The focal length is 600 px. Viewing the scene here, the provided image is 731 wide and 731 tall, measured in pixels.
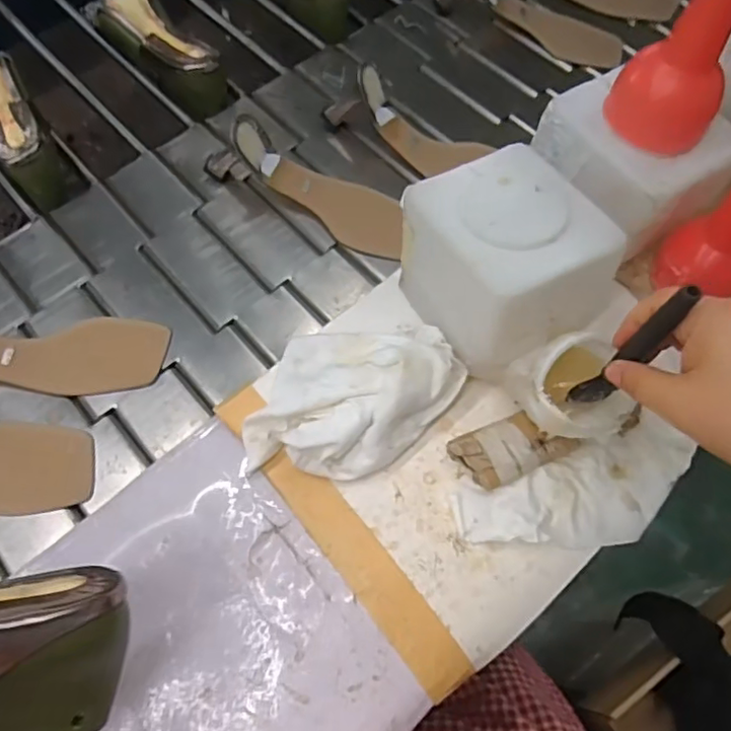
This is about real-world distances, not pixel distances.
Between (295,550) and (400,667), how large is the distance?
9.9 cm

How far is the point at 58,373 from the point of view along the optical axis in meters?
0.514

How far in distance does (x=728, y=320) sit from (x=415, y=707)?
0.292 m

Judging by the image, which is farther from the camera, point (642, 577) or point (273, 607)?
point (642, 577)

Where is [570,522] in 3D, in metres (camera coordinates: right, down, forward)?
(0.143, 0.110, 0.423)

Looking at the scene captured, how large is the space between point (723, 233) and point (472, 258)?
0.192 m

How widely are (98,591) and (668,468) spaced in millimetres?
378

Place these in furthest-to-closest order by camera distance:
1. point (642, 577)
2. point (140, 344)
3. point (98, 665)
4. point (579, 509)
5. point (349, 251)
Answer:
point (642, 577)
point (349, 251)
point (140, 344)
point (579, 509)
point (98, 665)

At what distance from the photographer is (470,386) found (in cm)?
46.6

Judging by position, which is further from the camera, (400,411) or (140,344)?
(140,344)

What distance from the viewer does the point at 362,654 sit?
38.8 cm

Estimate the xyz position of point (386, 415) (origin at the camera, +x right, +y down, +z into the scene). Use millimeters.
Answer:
(15, 34, 412)

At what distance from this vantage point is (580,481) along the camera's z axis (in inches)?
17.13

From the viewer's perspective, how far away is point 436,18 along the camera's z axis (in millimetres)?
765

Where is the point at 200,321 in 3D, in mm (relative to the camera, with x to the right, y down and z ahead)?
(-153, -40, 552)

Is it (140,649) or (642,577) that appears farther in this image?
(642,577)

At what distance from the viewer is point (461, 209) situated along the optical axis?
1.307ft

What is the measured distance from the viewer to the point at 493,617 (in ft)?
1.317

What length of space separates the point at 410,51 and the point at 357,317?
1.355 ft

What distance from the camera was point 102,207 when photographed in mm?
607

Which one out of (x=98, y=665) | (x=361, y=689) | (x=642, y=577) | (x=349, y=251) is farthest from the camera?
(x=642, y=577)

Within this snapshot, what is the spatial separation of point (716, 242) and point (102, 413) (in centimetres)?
49.8

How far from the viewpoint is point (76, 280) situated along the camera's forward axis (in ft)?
1.855
